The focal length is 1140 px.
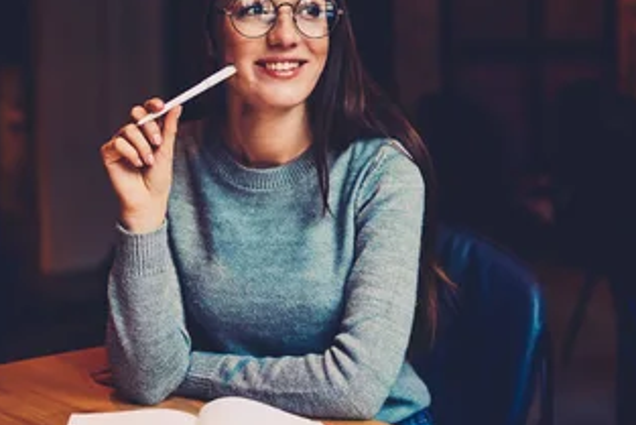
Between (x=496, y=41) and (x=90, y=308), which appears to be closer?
(x=90, y=308)

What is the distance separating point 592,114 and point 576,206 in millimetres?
1257

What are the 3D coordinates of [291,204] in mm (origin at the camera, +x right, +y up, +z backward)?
(-39, 12, -1718)

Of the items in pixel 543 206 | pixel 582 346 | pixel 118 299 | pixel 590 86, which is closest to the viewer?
pixel 118 299

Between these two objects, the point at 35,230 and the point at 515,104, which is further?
the point at 515,104

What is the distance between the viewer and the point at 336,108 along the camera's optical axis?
1797mm

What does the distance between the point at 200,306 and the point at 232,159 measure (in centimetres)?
23

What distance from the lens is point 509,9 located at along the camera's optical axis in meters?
7.80

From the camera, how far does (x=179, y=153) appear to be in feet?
5.99

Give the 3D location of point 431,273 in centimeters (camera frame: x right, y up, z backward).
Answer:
(17, -9, -174)

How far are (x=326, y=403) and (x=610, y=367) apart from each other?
312cm

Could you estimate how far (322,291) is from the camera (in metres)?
1.65

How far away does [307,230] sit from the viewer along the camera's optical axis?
169cm

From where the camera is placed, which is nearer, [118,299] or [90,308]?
[118,299]

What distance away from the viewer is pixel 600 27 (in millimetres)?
8528

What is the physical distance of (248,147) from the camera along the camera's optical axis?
5.80ft

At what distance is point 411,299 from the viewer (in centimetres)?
159

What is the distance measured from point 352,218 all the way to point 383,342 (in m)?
0.23

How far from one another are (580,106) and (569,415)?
7.06 feet

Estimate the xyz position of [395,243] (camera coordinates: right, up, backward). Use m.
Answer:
(0.11, -0.04, -1.61)

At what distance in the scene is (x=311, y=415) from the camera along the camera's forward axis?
149 centimetres

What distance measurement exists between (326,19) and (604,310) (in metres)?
3.90

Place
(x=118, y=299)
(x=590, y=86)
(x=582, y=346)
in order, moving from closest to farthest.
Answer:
(x=118, y=299), (x=582, y=346), (x=590, y=86)
